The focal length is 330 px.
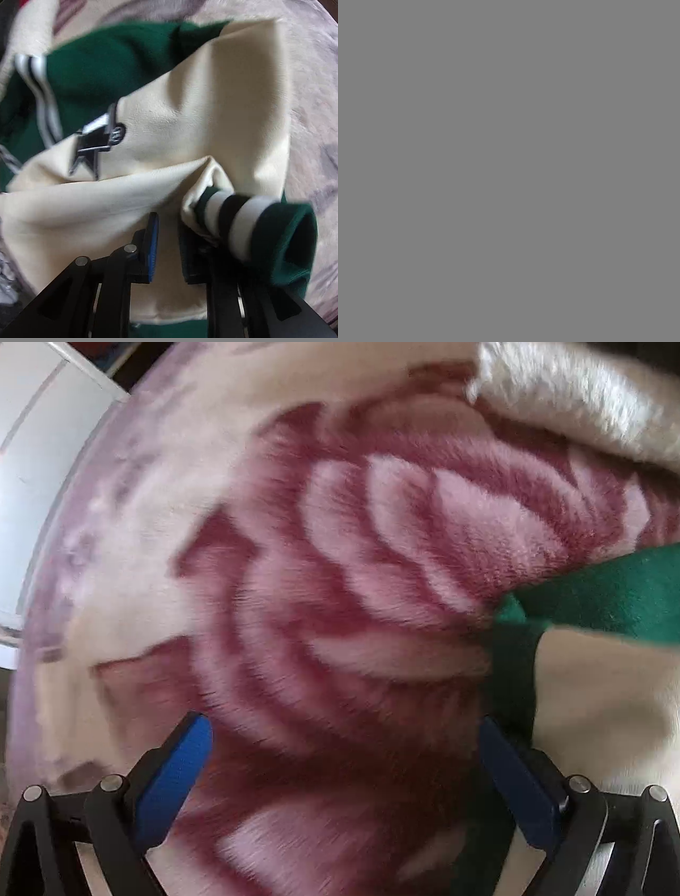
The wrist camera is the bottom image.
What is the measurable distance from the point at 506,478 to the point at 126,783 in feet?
0.665

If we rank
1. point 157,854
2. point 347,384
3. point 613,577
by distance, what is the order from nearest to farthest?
point 613,577 < point 157,854 < point 347,384

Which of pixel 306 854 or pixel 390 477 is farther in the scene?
pixel 390 477

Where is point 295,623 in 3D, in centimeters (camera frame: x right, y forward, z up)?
(-2.2, 16.4, -0.2)

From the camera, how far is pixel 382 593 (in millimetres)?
153

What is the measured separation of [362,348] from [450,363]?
8.9cm

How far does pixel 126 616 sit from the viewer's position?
221 millimetres

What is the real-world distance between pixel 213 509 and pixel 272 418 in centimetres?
9.2

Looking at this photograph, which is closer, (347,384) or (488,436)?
(488,436)

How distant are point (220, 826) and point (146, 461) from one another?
369mm

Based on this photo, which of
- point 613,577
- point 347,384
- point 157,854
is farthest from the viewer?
point 347,384

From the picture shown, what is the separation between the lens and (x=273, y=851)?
5.22 inches

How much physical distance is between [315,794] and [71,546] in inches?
17.37

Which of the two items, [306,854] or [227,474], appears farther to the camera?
[227,474]

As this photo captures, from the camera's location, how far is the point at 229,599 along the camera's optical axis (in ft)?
0.603

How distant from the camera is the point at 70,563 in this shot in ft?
1.036

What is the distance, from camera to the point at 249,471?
213 mm

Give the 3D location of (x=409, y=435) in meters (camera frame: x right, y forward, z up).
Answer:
(0.042, 0.176, 0.112)

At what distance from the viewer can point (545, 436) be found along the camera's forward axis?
14.3 cm

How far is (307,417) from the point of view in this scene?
212mm

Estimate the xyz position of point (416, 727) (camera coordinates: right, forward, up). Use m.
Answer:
(0.032, 0.132, -0.047)

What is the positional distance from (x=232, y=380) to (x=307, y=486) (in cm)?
23.4

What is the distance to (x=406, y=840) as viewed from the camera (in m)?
0.118
